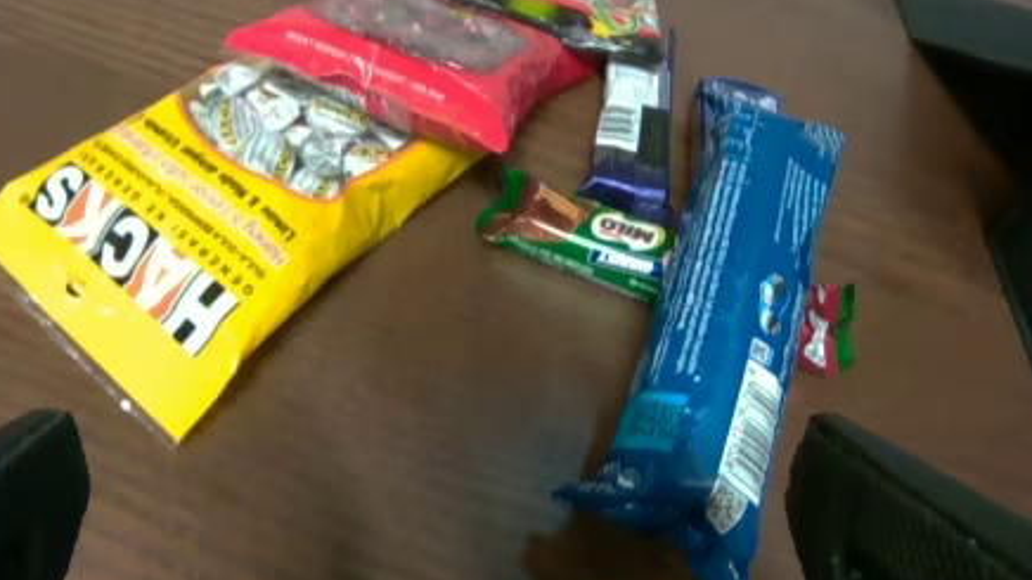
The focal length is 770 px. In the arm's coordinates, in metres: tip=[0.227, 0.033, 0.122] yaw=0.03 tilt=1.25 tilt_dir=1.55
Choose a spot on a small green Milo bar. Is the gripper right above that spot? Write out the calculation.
Small green Milo bar: at (607, 247)
Going straight down, the gripper lands: below the picture
Error right in the picture: about 0.083 m
Error up in the picture: about 0.140 m
Picture right, in the arm's axes = (cos(yaw), sin(yaw)) = (cos(0.03), sin(0.03)) = (1.000, 0.030)
Picture up, in the arm's axes = (-sin(yaw), cos(yaw)) = (-0.030, 1.000)
Move = error right * picture right + error up * picture up = 0.083 * (1.000, 0.030) + 0.140 * (-0.030, 1.000) = (0.079, 0.142) m
New position = tip + move = (0.227, 0.033) + (0.079, 0.142) = (0.306, 0.175) m
Length of the move = sqrt(0.079^2 + 0.142^2) = 0.162 m
Lined up (within 0.02 m)? 0.162 >= 0.02, so no
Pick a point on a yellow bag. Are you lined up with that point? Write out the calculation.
Yellow bag: at (166, 240)
Going straight down, the gripper lands: below the picture
Error right in the picture: about -0.069 m
Error up in the picture: about 0.118 m
Picture right, in the arm's axes = (cos(yaw), sin(yaw)) = (cos(0.03), sin(0.03)) = (1.000, 0.030)
Picture up, in the arm's axes = (-sin(yaw), cos(yaw)) = (-0.030, 1.000)
Move = error right * picture right + error up * picture up = -0.069 * (1.000, 0.030) + 0.118 * (-0.030, 1.000) = (-0.073, 0.116) m
New position = tip + move = (0.227, 0.033) + (-0.073, 0.116) = (0.154, 0.149) m
Length of the move = sqrt((-0.073)^2 + 0.116^2) = 0.137 m
Lined up (within 0.02 m)? 0.137 >= 0.02, so no
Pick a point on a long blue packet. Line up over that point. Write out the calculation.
Long blue packet: at (680, 479)
Going straight down, the gripper lands: below the picture
Error right in the picture: about 0.081 m
Error up in the picture: about 0.044 m
Picture right, in the arm's axes = (cos(yaw), sin(yaw)) = (cos(0.03), sin(0.03)) = (1.000, 0.030)
Picture up, in the arm's axes = (-sin(yaw), cos(yaw)) = (-0.030, 1.000)
Move = error right * picture right + error up * picture up = 0.081 * (1.000, 0.030) + 0.044 * (-0.030, 1.000) = (0.080, 0.046) m
New position = tip + move = (0.227, 0.033) + (0.080, 0.046) = (0.307, 0.079) m
Length of the move = sqrt(0.080^2 + 0.046^2) = 0.092 m
Lined up before moving (within 0.02 m)? 0.092 >= 0.02, so no
